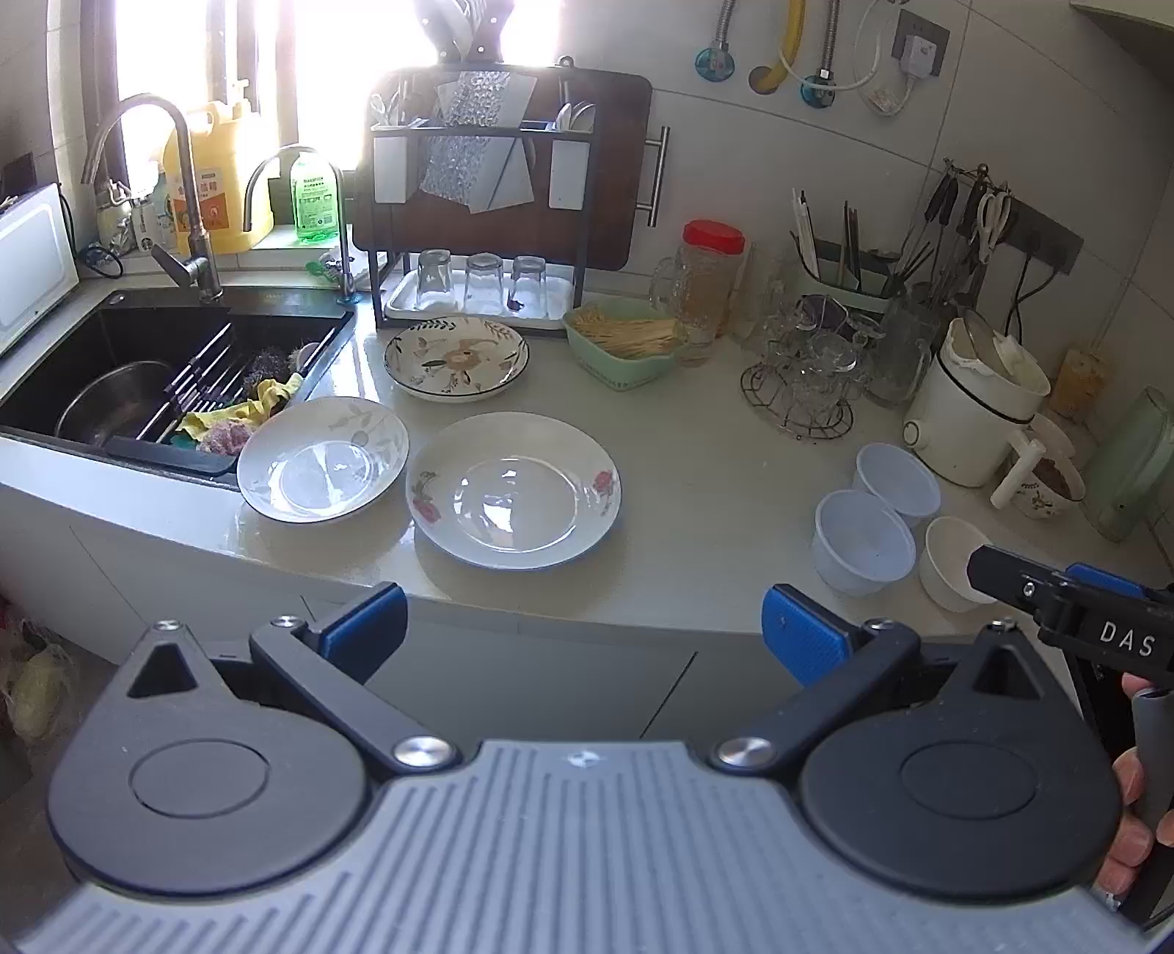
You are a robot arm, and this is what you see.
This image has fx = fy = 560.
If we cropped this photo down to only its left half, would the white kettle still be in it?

No

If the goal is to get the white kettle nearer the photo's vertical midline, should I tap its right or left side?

Right

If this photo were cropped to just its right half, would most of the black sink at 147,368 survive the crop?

No

